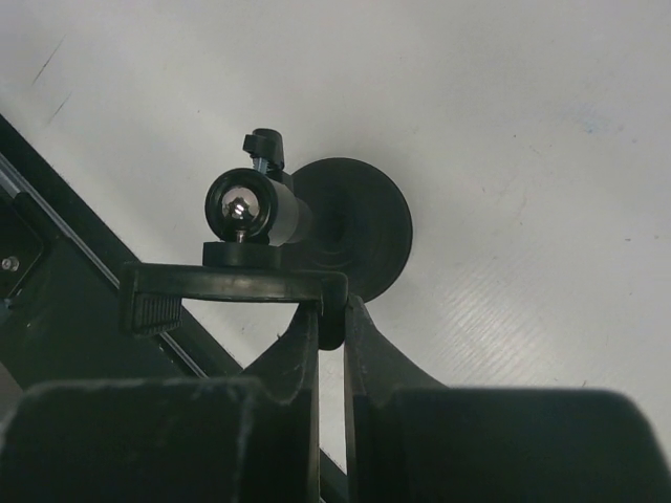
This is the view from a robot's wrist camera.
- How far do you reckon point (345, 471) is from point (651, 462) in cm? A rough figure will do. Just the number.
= 31
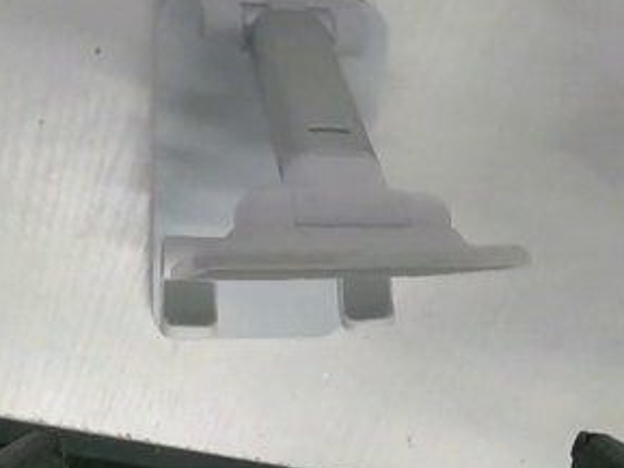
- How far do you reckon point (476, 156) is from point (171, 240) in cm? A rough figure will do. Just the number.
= 10
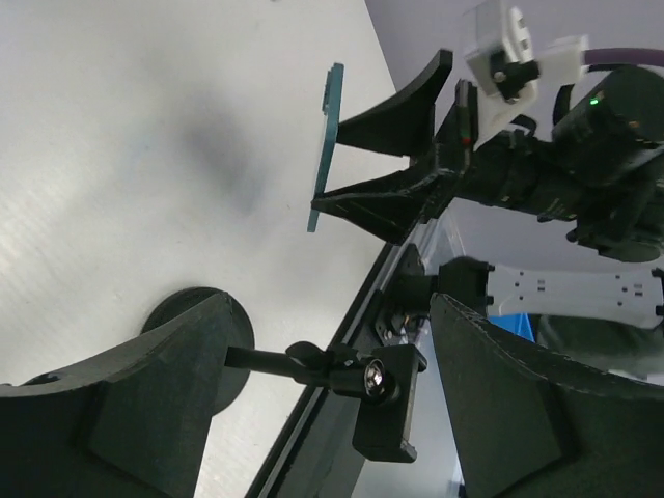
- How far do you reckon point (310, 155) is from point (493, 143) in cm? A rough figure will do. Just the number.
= 25
